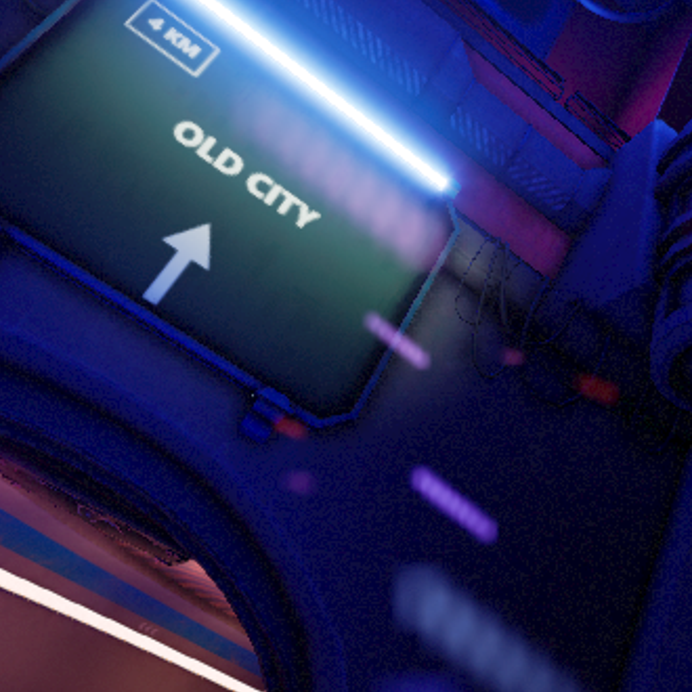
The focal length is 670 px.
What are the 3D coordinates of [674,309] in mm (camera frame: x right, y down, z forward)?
(6342, -663, 12346)

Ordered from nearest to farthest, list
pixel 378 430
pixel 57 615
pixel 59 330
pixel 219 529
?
pixel 59 330 < pixel 378 430 < pixel 219 529 < pixel 57 615

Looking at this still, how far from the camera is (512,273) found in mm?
14253

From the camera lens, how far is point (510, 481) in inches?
513

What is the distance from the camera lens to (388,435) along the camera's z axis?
12.5 meters

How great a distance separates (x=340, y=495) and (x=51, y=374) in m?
5.51

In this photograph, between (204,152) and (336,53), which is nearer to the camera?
(204,152)

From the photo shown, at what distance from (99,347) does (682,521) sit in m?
12.0

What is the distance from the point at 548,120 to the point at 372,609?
1487 cm

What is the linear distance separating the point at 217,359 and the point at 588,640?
353 inches

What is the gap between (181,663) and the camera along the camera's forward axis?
41.9 metres

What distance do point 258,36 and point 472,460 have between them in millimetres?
8732

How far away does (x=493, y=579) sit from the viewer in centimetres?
1220

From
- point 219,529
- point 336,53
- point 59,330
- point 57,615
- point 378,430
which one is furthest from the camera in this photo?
point 57,615

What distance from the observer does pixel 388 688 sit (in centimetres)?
1094

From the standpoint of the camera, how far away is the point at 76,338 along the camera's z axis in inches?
446

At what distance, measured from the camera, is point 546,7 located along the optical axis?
3482 cm

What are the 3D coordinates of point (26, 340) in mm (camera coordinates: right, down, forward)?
(-4928, 10, 11279)

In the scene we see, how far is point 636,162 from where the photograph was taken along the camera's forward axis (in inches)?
693

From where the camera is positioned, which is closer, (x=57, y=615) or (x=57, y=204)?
(x=57, y=204)

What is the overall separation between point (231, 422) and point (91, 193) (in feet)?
14.0

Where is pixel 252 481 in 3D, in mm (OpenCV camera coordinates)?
(-1506, 2352, 11429)

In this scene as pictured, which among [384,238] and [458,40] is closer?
[384,238]
